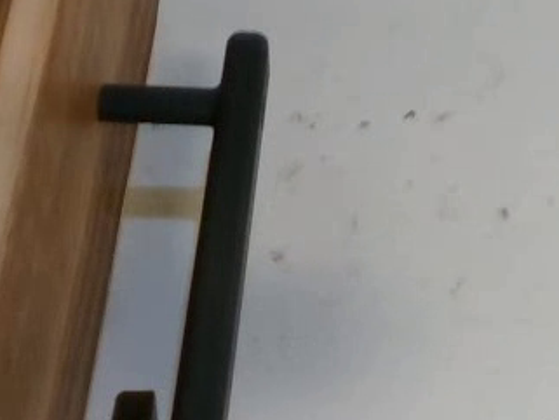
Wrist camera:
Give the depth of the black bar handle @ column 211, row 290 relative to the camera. The black bar handle @ column 211, row 290 is at a depth of 31.9 cm.
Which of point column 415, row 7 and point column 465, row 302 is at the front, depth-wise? Between point column 415, row 7 and point column 465, row 302, the lens is nearest to point column 465, row 302.
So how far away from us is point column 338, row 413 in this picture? The camera is separated from point column 338, row 413 by 36.0 cm.
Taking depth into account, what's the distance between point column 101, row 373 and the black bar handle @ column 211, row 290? The real-world distance between point column 101, row 373 and the black bar handle @ column 211, row 290 is approximately 7.7 cm.
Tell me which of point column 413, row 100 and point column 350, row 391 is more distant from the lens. Between point column 413, row 100 and point column 350, row 391, the object deeper in the scene is point column 413, row 100.
